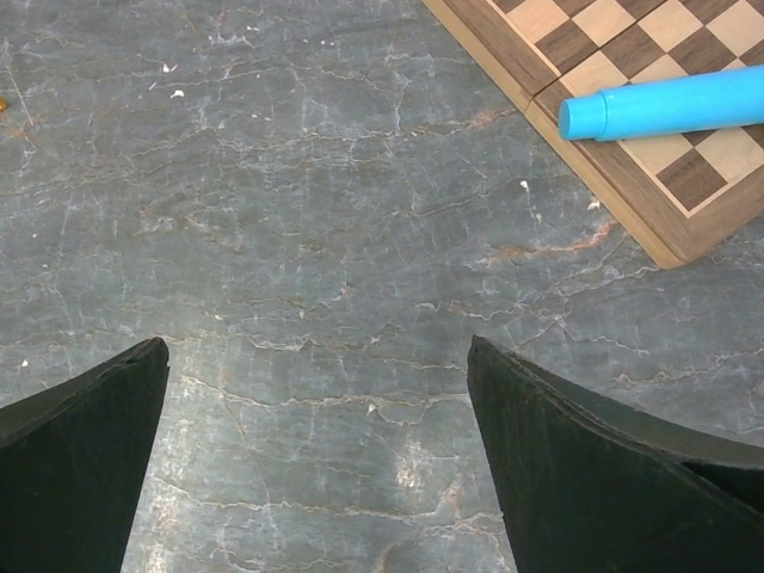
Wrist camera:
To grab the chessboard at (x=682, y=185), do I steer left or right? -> Right
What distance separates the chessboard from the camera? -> About 321 millimetres
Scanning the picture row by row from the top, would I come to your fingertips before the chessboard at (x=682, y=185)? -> No
